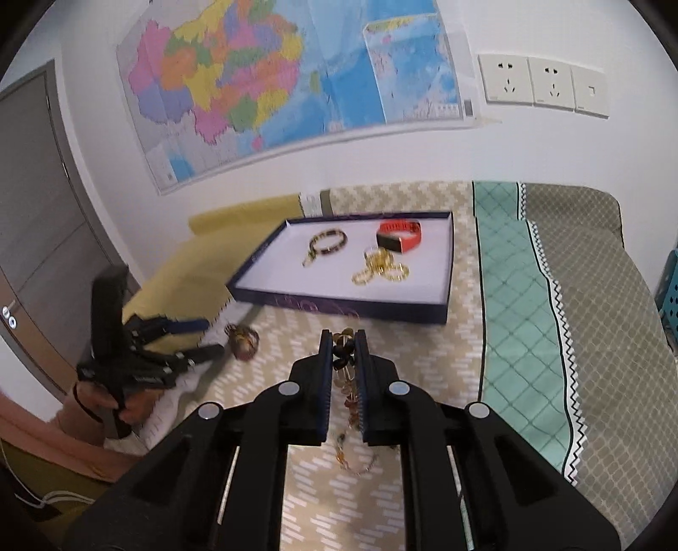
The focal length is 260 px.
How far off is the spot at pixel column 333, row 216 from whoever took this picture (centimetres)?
43.7cm or so.
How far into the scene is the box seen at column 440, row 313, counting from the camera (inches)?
About 9.3in.
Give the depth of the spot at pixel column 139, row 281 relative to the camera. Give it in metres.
Estimated at 1.261m.
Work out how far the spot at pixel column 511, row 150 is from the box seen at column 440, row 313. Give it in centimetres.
roughly 32.8cm
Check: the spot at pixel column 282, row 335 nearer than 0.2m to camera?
No
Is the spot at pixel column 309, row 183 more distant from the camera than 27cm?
Yes
